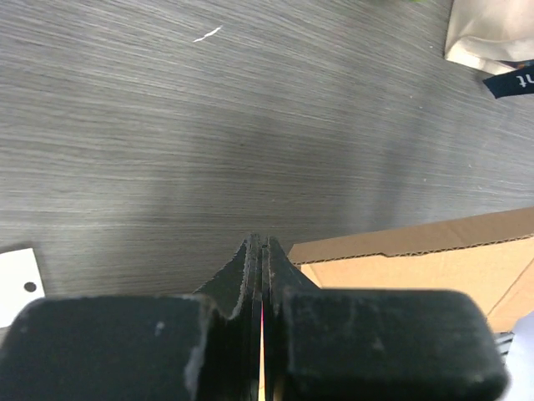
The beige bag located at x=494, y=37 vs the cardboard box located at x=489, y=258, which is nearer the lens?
The cardboard box is closer.
